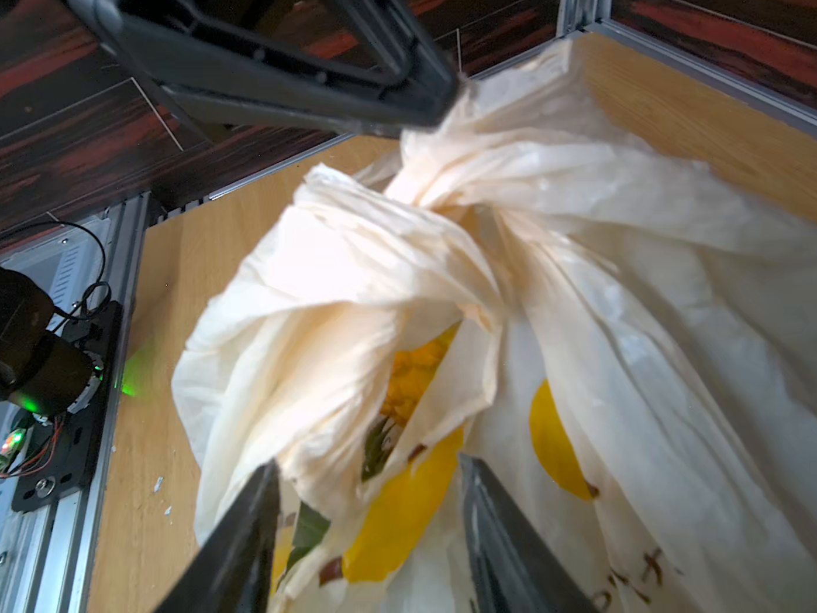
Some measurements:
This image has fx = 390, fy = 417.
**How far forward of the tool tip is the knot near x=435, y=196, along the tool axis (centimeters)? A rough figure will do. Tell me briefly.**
2 centimeters or so.

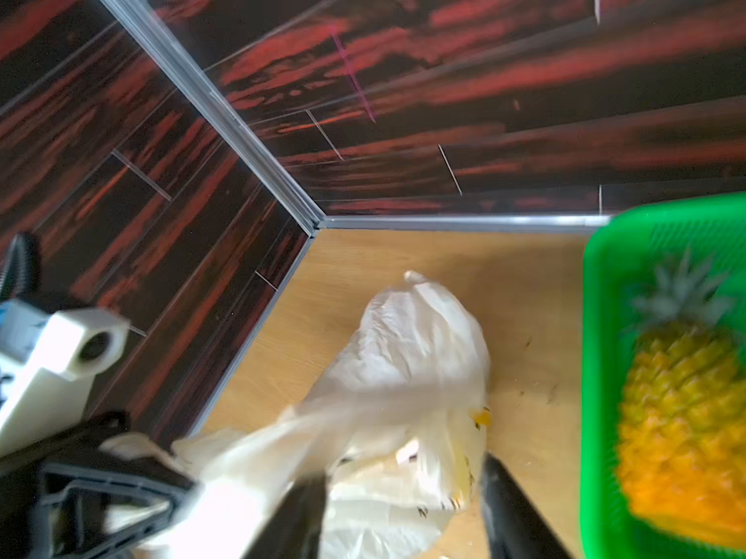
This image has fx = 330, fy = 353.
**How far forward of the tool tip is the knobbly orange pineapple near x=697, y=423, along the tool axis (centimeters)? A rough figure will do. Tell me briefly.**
12 centimeters or so.

